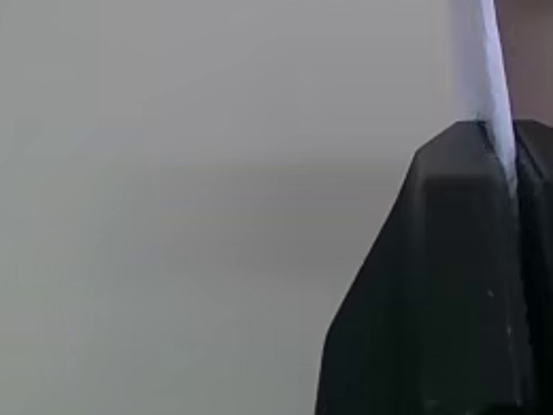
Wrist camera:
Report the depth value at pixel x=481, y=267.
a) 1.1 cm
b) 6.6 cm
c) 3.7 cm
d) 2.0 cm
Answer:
b
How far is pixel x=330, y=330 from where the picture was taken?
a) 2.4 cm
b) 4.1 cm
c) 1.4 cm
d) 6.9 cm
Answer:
d
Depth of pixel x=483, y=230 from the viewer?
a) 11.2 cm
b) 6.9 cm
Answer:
b
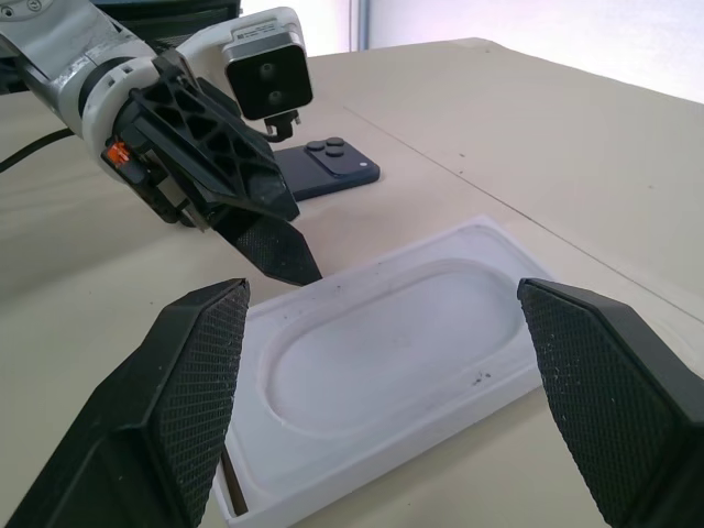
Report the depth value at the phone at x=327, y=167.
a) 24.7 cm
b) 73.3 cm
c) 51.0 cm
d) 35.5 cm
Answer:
d
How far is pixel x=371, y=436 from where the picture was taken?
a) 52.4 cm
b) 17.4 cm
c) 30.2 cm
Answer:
b
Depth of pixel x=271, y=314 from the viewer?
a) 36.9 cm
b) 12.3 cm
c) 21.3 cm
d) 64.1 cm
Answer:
c
